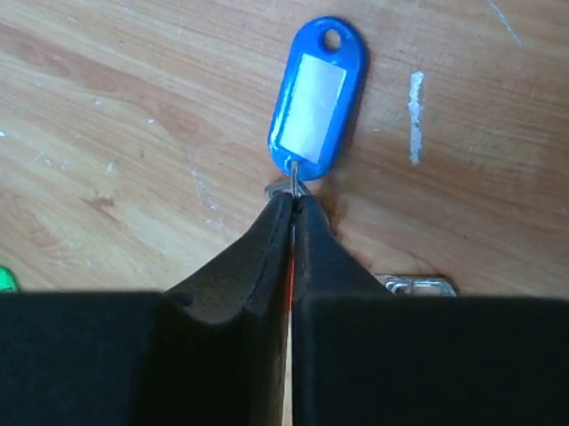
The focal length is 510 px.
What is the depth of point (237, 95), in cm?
16.5
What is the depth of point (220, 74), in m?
0.166
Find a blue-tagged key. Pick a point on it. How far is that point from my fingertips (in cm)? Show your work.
Where the fingertips would meet: pixel (295, 208), depth ≈ 14.9 cm
Blue-tagged key: pixel (328, 58), depth ≈ 13.9 cm
Ahead = object depth - fingertip depth = 13.9 - 14.9 = -1.0 cm
Right of the fingertips ≈ 0.9 cm
Down from the fingertips ≈ -4.2 cm
Total distance = √(ahead² + right² + down²) = √((-1.0)² + 0.9² + (-4.2)²) = 4.4 cm
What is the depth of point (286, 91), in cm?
14.8
